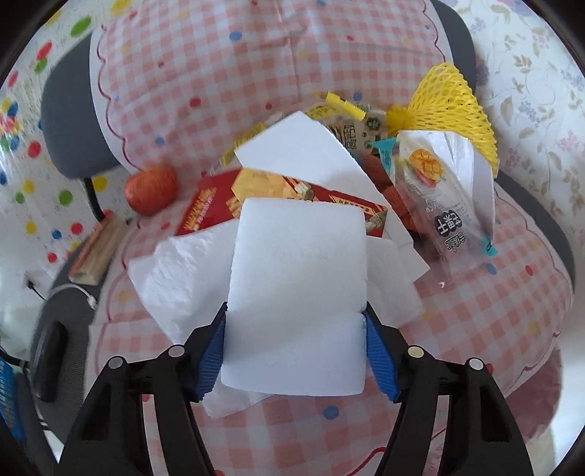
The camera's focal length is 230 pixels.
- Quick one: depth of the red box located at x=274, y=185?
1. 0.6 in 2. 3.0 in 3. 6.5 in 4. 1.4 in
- 3
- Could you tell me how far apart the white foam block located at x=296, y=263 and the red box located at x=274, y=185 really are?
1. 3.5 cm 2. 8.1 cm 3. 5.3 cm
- 2
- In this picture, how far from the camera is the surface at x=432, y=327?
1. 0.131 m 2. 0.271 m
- 1
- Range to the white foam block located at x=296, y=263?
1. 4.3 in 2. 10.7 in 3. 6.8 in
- 1
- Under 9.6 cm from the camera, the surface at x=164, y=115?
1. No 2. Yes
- 1
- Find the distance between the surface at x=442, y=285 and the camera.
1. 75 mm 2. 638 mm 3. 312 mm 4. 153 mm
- 4
